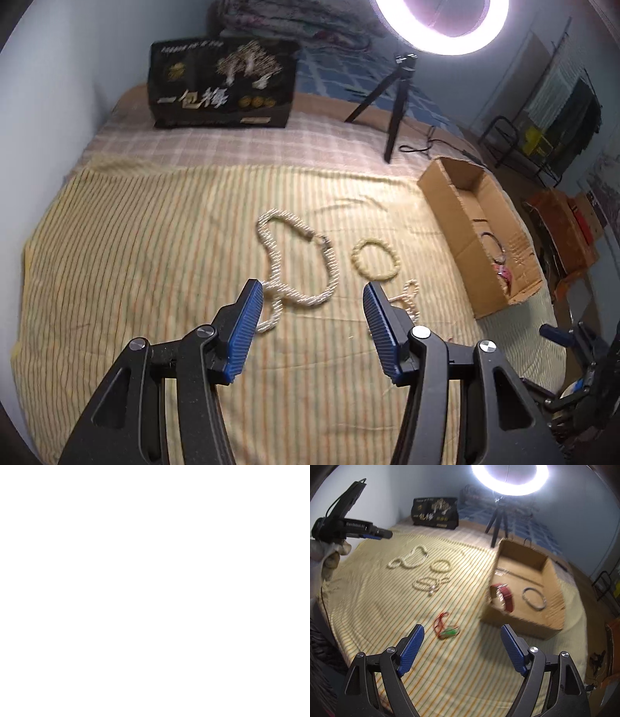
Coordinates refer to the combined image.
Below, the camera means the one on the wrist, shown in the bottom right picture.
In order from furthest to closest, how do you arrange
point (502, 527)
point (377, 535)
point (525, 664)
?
1. point (502, 527)
2. point (377, 535)
3. point (525, 664)

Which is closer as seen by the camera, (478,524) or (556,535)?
(478,524)

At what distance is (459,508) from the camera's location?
33.50 inches

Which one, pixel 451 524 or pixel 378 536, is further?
pixel 451 524

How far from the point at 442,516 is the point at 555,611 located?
0.536m

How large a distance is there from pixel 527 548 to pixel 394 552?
0.434 meters

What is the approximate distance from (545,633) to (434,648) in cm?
20.1

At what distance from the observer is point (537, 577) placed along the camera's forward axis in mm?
312

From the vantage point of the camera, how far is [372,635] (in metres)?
0.181

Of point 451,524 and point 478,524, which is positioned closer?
point 451,524

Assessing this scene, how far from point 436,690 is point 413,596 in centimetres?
19.3

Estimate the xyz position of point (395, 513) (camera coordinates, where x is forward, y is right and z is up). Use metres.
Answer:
(0.474, -0.376, 0.448)

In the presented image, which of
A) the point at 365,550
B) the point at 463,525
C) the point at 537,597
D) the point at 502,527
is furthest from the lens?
the point at 502,527

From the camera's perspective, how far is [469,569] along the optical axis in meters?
0.315

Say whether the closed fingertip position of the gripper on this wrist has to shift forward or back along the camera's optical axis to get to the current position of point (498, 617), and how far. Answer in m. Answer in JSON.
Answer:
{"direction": "forward", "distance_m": 0.057}

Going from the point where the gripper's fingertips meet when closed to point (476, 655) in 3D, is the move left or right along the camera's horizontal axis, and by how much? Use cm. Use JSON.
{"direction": "right", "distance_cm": 2.3}

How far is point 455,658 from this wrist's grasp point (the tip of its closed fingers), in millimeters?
88

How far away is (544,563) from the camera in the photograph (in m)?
0.314

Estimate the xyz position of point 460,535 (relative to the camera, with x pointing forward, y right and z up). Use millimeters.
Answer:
(439, -8, 233)

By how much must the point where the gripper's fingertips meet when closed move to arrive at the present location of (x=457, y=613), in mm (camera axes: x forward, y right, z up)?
(103, -10, -1)

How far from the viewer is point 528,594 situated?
27.1cm

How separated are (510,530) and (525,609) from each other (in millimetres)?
571

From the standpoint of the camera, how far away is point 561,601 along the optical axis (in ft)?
0.654

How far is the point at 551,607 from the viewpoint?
0.226m

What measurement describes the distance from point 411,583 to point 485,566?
0.201 m

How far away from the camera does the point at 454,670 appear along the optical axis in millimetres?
166

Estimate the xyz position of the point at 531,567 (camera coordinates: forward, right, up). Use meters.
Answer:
(0.338, 0.226, 0.084)
